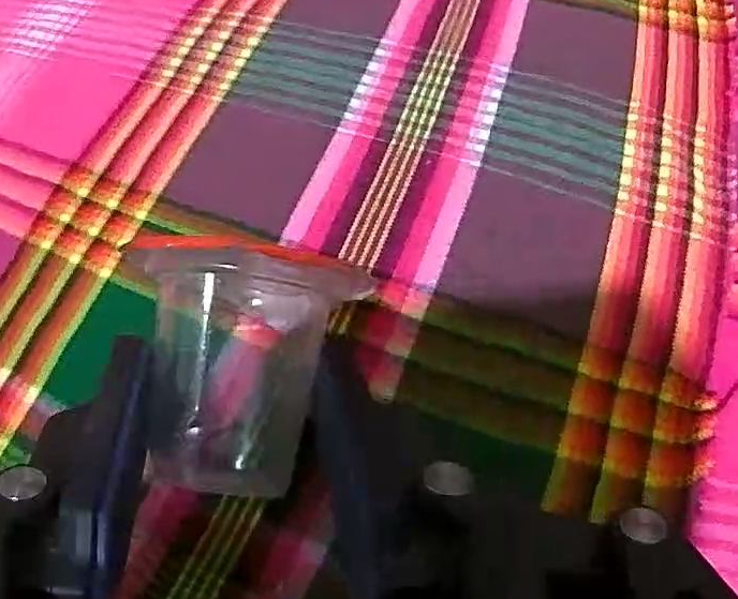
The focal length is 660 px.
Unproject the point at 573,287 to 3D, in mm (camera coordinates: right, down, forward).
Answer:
(47, -1, 147)

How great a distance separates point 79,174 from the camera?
171mm

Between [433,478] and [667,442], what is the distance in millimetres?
71

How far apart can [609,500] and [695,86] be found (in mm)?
118

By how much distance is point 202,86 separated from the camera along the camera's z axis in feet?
0.599

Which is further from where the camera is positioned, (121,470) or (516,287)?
(516,287)

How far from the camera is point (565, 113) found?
0.553 ft

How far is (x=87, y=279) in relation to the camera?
156 millimetres

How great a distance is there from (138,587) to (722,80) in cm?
20.0

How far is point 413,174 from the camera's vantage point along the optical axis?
0.164m

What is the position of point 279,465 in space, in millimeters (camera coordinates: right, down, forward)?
(-15, 30, 115)

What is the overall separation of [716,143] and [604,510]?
101 mm

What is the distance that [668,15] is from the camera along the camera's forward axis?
7.21 inches

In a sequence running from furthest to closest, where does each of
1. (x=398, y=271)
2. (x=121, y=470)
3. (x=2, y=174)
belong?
(x=2, y=174) → (x=398, y=271) → (x=121, y=470)

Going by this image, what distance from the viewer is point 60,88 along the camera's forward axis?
0.188m

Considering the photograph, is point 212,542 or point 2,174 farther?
point 2,174

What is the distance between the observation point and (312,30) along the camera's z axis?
19.0 centimetres

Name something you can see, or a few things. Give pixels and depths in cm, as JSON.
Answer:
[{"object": "plaid tablecloth", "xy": [16, 74], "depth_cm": 19.4}]
